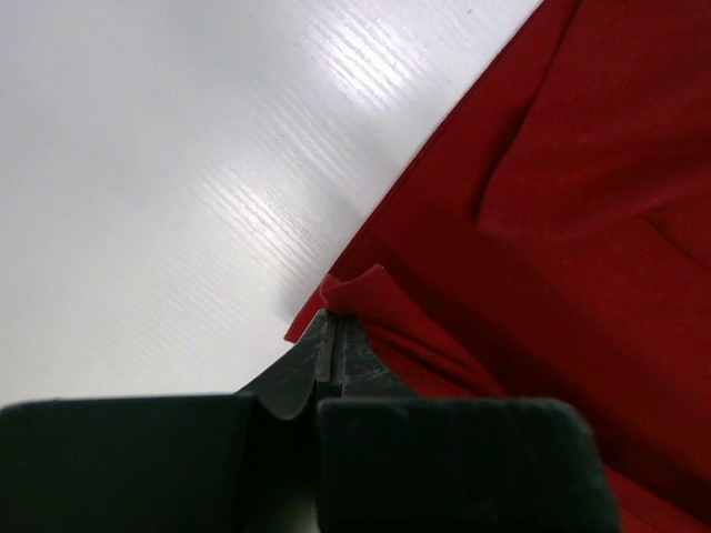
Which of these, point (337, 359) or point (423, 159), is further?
point (423, 159)

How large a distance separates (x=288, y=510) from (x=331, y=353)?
4.7cm

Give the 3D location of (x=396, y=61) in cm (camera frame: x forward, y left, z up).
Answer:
(20.1, -1.7, 9.8)

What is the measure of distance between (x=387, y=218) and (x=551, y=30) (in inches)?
4.38

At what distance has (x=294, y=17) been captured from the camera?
0.20 m

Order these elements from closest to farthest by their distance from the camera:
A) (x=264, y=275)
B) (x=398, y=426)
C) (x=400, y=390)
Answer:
(x=398, y=426) < (x=400, y=390) < (x=264, y=275)

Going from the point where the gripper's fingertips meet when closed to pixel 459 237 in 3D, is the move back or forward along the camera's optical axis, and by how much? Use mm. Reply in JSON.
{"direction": "forward", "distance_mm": 73}

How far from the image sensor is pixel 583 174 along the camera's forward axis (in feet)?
0.68

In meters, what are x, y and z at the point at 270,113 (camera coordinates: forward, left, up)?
(0.214, 0.044, 0.078)

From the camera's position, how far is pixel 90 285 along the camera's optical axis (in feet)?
0.84

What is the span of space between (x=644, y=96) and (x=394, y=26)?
4.52 inches

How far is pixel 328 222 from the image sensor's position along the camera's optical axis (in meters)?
0.23

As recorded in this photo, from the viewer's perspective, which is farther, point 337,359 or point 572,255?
point 572,255

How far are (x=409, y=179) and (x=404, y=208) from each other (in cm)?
1.5

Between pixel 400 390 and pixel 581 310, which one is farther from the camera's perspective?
pixel 581 310

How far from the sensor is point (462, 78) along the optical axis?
20.0 cm

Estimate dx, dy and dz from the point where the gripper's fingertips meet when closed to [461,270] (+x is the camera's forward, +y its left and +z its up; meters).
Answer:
(0.078, -0.060, 0.017)

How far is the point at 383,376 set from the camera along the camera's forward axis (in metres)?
0.09

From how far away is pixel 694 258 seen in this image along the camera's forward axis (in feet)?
0.70

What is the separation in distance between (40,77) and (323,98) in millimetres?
147

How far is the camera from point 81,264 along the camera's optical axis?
0.824 feet

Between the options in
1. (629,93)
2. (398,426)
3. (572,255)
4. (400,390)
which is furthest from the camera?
(572,255)

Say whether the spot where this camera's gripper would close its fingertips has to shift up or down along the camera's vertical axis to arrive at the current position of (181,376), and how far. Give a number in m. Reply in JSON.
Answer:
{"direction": "down", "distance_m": 0.049}

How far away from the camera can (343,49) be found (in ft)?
0.66

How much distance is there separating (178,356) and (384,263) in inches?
5.54

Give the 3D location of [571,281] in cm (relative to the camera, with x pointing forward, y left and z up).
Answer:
(22.3, -11.0, -0.4)

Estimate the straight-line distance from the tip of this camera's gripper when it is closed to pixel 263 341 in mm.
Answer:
119
